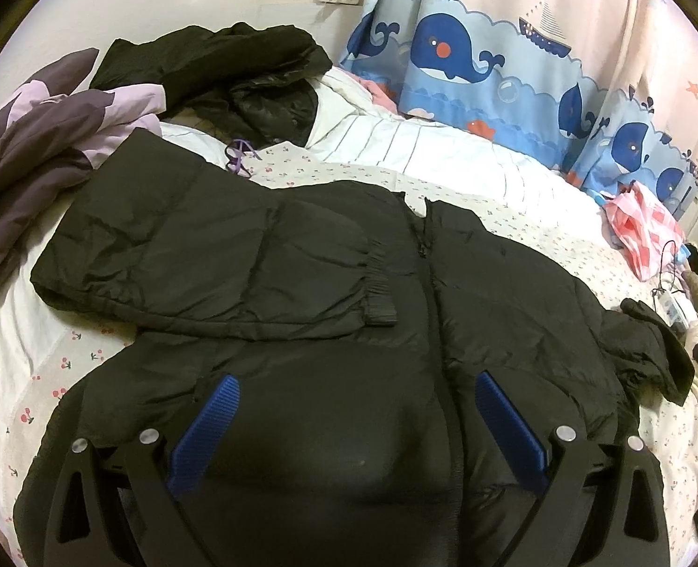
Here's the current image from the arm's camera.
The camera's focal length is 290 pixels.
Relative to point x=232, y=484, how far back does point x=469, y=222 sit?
0.294 m

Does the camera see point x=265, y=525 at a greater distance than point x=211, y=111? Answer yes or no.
no

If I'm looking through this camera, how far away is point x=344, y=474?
0.116 m

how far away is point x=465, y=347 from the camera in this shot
0.210 m

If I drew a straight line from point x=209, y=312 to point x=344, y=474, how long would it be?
0.127 m

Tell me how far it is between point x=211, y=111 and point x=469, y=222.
0.527 m

